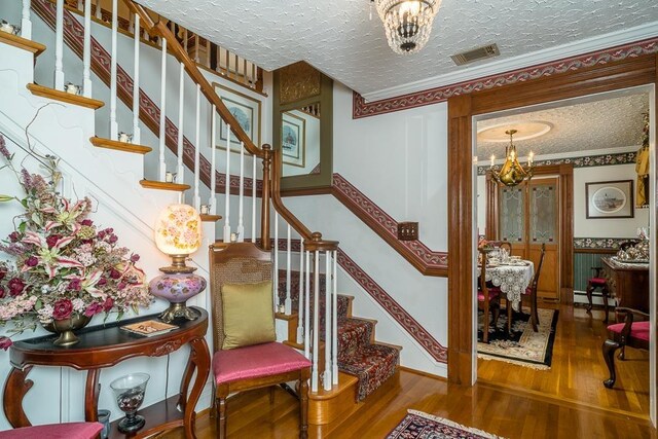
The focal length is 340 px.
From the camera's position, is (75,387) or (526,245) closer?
(75,387)

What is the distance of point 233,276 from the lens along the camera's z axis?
242cm

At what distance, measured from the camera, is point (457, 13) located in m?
2.08

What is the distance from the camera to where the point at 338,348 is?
276 cm

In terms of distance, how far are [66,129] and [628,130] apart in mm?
6329

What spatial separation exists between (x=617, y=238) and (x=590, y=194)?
82 centimetres

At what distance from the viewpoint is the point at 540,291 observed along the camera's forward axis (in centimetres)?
629

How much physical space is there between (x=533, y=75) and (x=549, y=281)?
192 inches

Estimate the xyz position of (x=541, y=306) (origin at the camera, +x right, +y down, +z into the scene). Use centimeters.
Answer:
(366, 151, 584)

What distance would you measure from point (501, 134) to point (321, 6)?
12.8 feet

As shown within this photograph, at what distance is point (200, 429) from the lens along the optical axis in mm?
2162

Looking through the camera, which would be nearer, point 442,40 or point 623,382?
point 442,40

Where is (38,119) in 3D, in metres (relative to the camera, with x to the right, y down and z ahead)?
(-1.40, -0.48, 1.63)

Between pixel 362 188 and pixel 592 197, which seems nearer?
pixel 362 188

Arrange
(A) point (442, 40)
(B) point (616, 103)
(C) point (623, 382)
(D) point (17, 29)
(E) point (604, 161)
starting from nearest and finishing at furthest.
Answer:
(D) point (17, 29) → (A) point (442, 40) → (C) point (623, 382) → (B) point (616, 103) → (E) point (604, 161)

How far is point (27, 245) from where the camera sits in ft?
4.63

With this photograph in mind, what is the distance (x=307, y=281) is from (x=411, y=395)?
1.27 m

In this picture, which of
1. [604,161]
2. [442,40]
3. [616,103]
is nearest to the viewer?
[442,40]

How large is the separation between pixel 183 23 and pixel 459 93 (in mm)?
2209

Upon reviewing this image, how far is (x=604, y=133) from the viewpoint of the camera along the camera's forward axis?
484 cm

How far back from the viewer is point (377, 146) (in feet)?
11.0

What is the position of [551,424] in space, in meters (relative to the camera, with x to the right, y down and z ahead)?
(1.49, 1.37, 2.26)

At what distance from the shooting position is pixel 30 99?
1.61m
